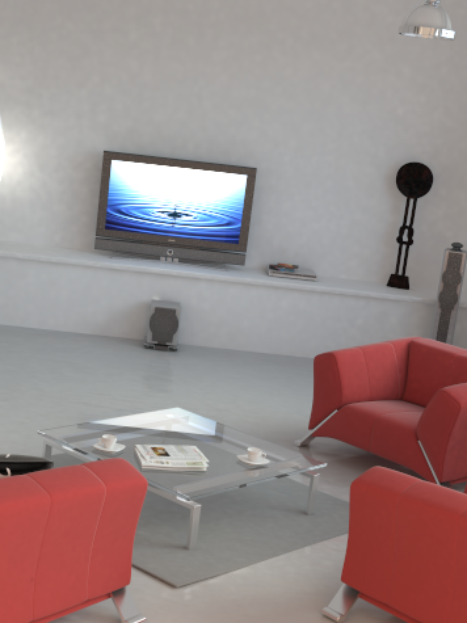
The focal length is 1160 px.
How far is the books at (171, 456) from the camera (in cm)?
612.1
